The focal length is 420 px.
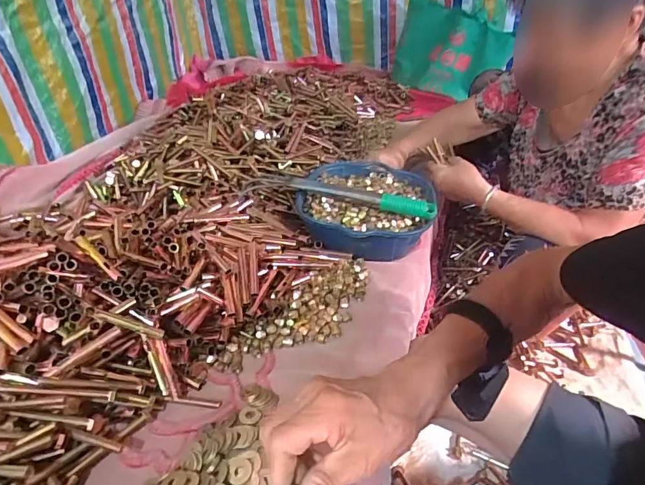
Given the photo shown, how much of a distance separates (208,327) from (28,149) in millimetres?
800

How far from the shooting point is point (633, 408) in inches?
37.16

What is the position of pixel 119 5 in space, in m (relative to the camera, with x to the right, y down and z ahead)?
(-0.561, -0.657, 1.176)

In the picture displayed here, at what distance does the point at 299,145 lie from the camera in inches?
36.57

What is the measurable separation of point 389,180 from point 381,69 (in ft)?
3.225

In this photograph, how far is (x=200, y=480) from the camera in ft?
1.336

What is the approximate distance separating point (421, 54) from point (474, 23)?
0.556ft

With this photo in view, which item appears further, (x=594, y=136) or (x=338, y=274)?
(x=594, y=136)

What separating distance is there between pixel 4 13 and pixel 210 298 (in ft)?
2.812

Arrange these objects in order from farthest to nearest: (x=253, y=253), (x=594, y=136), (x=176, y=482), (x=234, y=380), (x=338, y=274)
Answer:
(x=594, y=136) → (x=338, y=274) → (x=253, y=253) → (x=234, y=380) → (x=176, y=482)

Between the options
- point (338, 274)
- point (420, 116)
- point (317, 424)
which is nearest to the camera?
point (317, 424)

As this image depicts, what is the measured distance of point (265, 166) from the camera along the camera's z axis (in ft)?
2.852

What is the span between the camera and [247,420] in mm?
466

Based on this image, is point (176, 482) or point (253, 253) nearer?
point (176, 482)

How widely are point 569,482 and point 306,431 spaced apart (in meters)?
0.368

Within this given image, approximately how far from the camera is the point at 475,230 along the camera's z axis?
46.01 inches

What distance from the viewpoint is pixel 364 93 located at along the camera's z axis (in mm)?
1310

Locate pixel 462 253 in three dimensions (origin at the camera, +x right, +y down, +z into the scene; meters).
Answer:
(0.395, 0.032, 1.172)

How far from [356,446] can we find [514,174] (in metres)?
0.810

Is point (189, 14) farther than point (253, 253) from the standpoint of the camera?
Yes

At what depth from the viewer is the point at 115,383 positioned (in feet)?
1.562

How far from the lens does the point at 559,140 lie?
0.787 m

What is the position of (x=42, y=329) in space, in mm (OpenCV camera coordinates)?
(-302, 93, 460)
